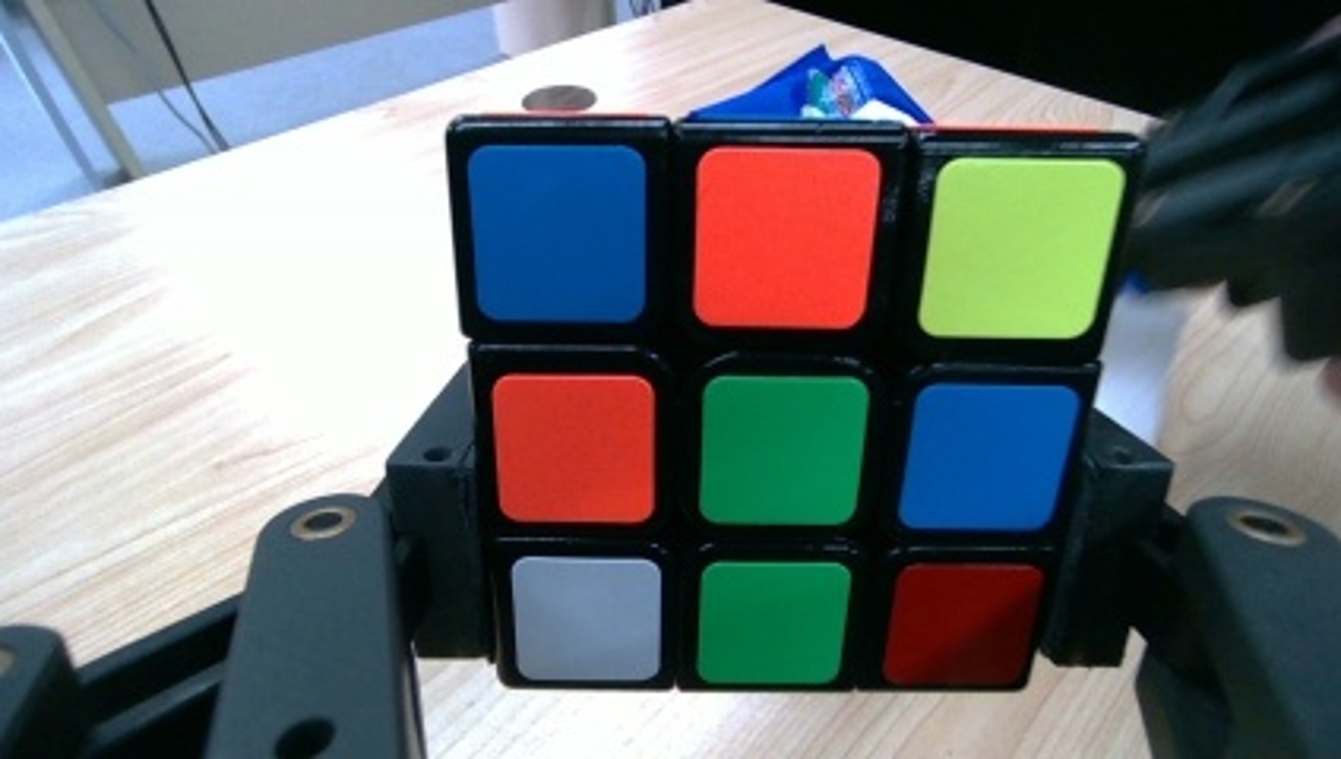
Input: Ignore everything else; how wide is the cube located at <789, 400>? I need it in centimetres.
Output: 1.6cm wide.
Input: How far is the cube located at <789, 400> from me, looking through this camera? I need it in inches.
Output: Roughly 2.7in from the viewpoint.
